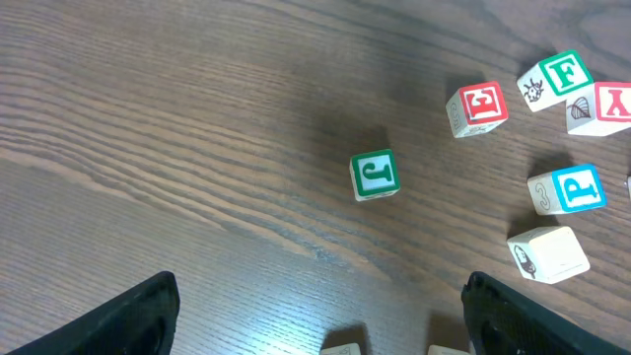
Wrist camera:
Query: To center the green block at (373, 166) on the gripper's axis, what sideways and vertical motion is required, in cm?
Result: 4.0 right and 2.1 down
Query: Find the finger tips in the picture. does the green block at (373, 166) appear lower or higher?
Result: Higher.
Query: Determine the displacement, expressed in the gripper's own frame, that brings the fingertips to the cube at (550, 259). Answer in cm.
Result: 15.5 right, 6.9 down and 9.5 forward
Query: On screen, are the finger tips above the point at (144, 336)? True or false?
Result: True.
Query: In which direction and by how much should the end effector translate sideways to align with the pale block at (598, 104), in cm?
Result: 20.1 right
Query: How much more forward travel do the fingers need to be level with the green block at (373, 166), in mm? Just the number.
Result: 138
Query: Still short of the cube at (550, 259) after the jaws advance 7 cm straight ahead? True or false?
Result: True.
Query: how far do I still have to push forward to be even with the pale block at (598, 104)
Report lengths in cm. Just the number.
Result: 15.6
